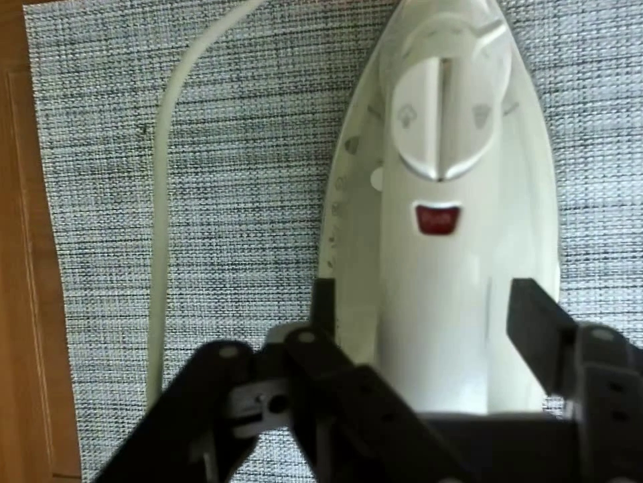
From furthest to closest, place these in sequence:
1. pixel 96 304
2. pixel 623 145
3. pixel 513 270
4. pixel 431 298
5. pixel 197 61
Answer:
pixel 96 304
pixel 197 61
pixel 623 145
pixel 513 270
pixel 431 298

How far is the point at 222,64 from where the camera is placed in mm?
275

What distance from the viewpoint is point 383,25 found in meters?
0.25

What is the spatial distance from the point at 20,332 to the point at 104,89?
6.61 inches

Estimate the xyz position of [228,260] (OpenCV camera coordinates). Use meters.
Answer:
(-0.054, 0.011, 0.288)

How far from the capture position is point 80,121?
0.30 metres

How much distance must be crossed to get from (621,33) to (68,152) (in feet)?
1.01

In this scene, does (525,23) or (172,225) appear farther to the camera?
(172,225)

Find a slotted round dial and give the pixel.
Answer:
(445, 118)

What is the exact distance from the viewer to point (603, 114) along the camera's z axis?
9.26 inches

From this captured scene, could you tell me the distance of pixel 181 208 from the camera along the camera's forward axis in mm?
292

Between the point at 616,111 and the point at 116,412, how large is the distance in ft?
1.10

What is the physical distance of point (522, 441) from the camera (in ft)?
0.29

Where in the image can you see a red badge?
(437, 219)

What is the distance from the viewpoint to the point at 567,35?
9.25 inches

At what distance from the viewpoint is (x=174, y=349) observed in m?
0.30

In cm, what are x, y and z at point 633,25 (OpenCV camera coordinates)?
(14.7, -10.2, 22.8)

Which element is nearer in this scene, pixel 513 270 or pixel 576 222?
pixel 513 270

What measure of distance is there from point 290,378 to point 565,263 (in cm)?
18.6
